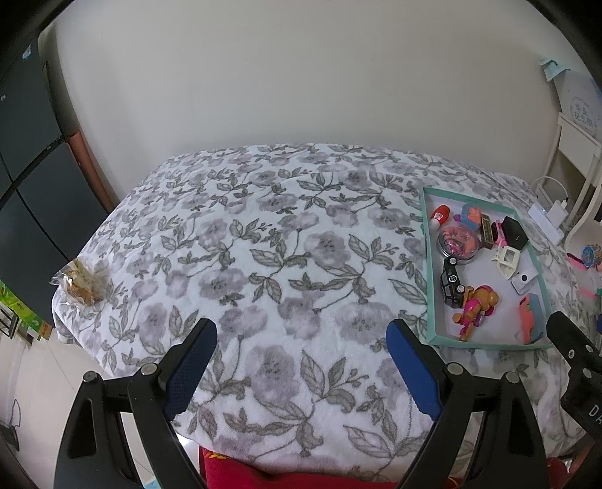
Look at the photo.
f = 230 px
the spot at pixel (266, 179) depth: 497 millimetres
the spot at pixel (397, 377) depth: 217 millimetres
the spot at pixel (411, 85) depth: 406 millimetres
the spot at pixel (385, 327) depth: 258 millimetres
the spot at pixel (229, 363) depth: 250 millimetres
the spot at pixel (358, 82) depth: 448 millimetres
